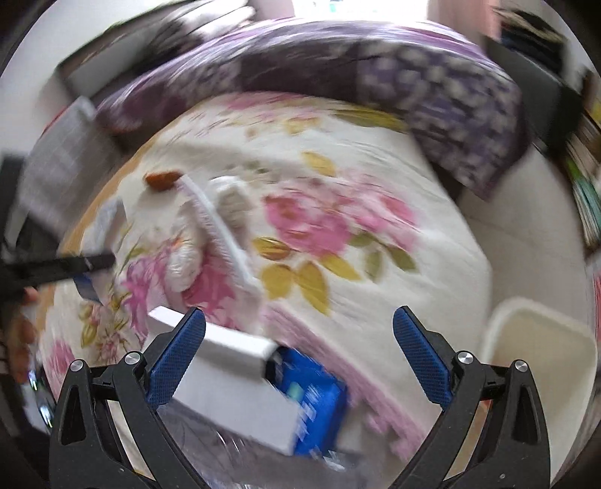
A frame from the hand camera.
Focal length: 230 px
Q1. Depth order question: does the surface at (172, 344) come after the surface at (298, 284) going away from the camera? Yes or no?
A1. no

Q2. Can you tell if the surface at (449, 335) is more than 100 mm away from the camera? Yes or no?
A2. yes

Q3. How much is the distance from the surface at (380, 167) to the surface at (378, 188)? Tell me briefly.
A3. Approximately 30 mm.

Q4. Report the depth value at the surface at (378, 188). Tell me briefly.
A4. 213 mm, roughly.

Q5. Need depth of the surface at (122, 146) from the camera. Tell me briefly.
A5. Approximately 965 mm.

